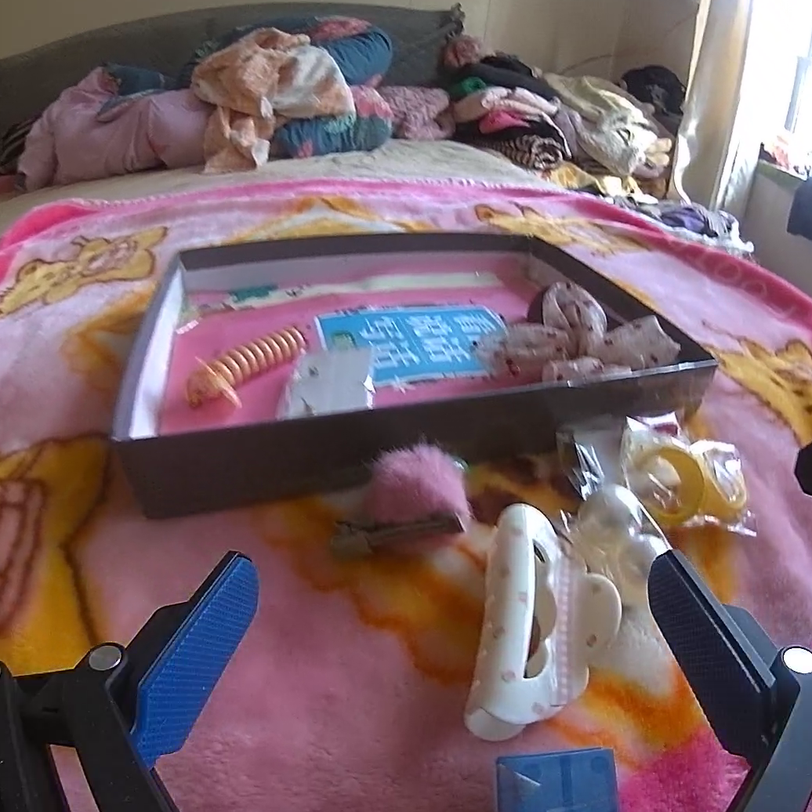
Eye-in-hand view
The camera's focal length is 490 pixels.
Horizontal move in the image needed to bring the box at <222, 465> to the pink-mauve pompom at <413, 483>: right.
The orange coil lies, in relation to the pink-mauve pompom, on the left side of it in the image.
